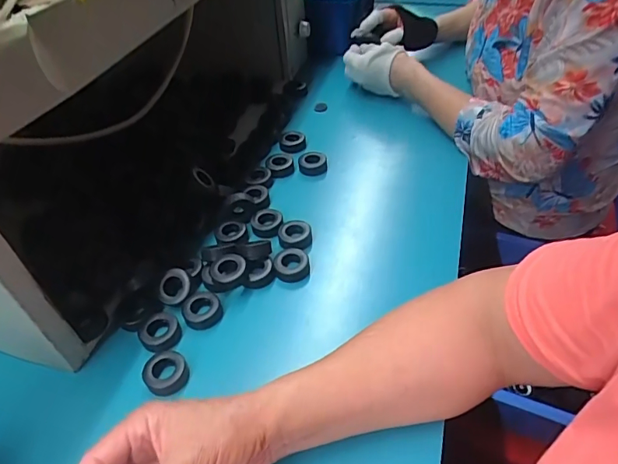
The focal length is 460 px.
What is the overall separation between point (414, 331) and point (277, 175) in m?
0.357

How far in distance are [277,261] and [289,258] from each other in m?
0.016

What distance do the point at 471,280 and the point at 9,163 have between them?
0.598 m

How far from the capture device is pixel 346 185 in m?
0.619

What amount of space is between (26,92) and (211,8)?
18.17 inches

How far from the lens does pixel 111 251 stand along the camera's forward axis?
49.3cm

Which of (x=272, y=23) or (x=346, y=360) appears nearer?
(x=346, y=360)

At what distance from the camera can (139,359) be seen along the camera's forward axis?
479 millimetres

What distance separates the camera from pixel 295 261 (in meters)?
0.506

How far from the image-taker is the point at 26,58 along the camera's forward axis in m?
0.347

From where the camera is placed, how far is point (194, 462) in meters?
0.276

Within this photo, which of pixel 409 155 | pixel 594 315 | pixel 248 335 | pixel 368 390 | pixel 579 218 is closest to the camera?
pixel 594 315

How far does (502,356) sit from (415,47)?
77.6 cm

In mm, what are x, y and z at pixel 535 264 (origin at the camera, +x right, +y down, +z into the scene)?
(161, 23, 331)

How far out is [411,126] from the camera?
0.725m

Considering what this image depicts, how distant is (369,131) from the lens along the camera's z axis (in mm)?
729

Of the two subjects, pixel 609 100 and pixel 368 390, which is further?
pixel 609 100

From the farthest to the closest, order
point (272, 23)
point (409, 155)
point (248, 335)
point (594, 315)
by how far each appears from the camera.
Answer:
point (272, 23)
point (409, 155)
point (248, 335)
point (594, 315)

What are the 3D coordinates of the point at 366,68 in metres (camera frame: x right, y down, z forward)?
(0.097, -0.274, 0.777)

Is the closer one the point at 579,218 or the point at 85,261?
the point at 85,261

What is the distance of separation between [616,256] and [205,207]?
0.438 m

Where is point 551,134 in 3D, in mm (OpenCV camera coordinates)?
(283, -114, 542)

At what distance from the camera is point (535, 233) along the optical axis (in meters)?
0.792
